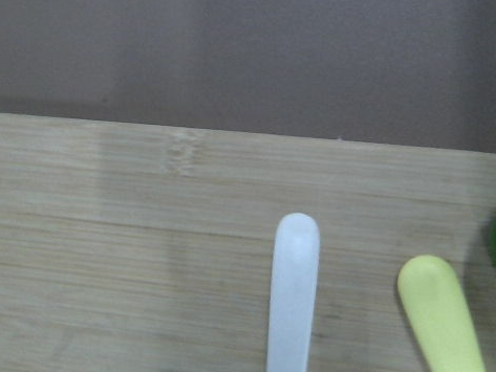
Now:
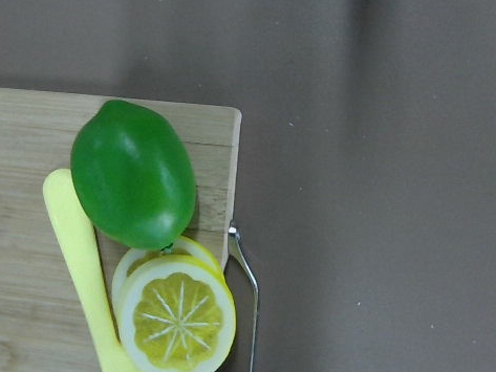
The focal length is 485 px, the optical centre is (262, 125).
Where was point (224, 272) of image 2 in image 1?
out of view
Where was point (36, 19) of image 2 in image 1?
[341, 41]
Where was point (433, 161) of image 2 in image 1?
out of view
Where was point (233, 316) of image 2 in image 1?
out of view
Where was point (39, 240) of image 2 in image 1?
[382, 350]
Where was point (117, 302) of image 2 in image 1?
out of view
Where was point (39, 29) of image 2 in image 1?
[346, 56]
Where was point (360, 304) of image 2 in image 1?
out of view
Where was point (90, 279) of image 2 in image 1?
out of view
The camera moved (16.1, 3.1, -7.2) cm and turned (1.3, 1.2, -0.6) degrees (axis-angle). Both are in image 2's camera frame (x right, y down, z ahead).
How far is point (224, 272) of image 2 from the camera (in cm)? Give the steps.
Match in image 1: out of view, so can't triangulate
Depth by eye ~ 26.2 cm
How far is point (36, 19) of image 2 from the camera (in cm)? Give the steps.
Match in image 1: (341, 41)
Lens distortion: small
Corrected for the turn = (341, 41) rotated by (-1.3, -1.2, 0.6) degrees = (331, 53)
Shift in x = 331 - 36 = 295 px
Pixels from centre = 331 - 262 = 69 px
Depth = (focal length * move right - pixels from centre * move ahead) / shift = (485 * 16.1 - 69 * (-7.2)) / 295 = (7808.5 - (-496.8)) / 295 = 8305.3 / 295 = 28.2 cm
